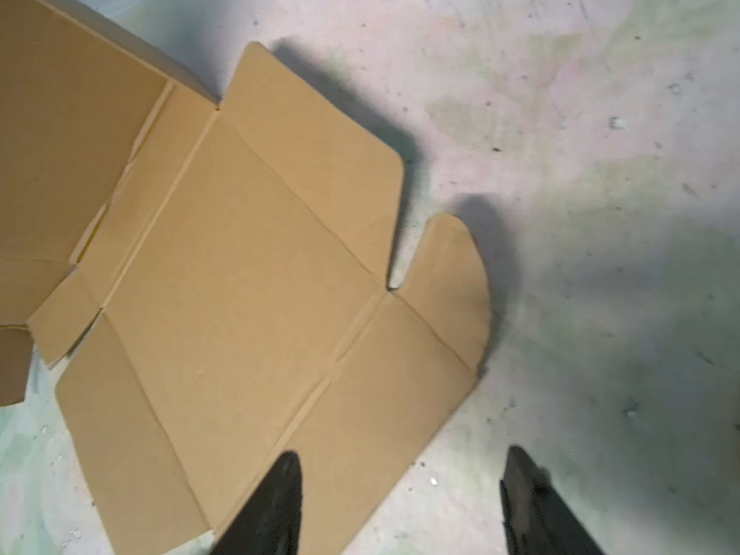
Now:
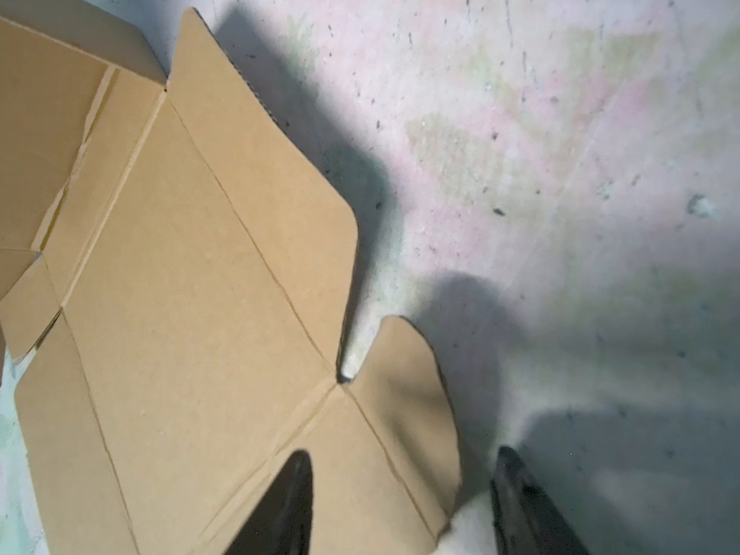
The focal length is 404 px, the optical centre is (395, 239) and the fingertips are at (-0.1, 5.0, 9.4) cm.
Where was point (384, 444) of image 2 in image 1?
[429, 322]
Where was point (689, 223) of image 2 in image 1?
[611, 133]
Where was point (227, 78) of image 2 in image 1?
[287, 82]
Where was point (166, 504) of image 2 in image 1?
[227, 444]
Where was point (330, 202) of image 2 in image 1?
[381, 152]
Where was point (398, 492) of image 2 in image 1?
[443, 352]
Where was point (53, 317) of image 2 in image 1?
[92, 319]
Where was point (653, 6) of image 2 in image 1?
[576, 19]
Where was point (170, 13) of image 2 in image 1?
[221, 53]
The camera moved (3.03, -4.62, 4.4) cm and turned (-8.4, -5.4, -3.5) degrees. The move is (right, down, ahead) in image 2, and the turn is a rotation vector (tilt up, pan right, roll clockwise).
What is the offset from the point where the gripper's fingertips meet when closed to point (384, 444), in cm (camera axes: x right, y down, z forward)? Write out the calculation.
Match in image 1: (429, 322)
Lens distortion: small
With the camera's turn undone = (429, 322) rotated by (8.4, 5.4, 3.5) degrees = (463, 265)
Shift in y = 265 - 444 = -179 px
Pixels from centre = 265 - 239 = 26 px
Depth = (focal length · move down - pixels from centre · move ahead) / shift = (404 · (-4.62) - 26 · 4.4) / (-179) = (-1866.48 - 114.4) / (-179) = -1980.88 / (-179) = 11.1 cm
Right of the camera ≈ -0.3 cm
Down from the camera ≈ 5.3 cm
Offset = (right, down, depth) - fingertips = (-0.3, 5.3, 11.1) - (-0.1, 5.0, 9.4) = (-0.2, 0.3, 1.7) cm
Between the fingers? maybe
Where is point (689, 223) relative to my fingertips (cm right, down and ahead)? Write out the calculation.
Match in image 1: (611, 133)
Lens distortion: small
With the camera's turn undone = (611, 133) rotated by (8.4, 5.4, 3.5) degrees = (685, 74)
Shift in y = 74 - 223 = -149 px
Pixels from centre = 74 - 239 = -165 px
Depth = (focal length · move down - pixels from centre · move ahead) / shift = (404 · (-4.62) - (-165) · 4.4) / (-149) = (-1866.48 - (-726)) / (-149) = -1140.48 / (-149) = 7.7 cm
Right of the camera = (x - centre x) · depth / focal length = (689 - 395) · 7.7 / 404 = 5.6 cm
Down from the camera = (y - centre y) · depth / focal length = (223 - 239) · 7.7 / 404 = -0.3 cm
Offset = (right, down, depth) - fingertips = (5.6, -0.3, 7.7) - (-0.1, 5.0, 9.4) = (5.7, -5.3, -1.7) cm
Between the fingers? no
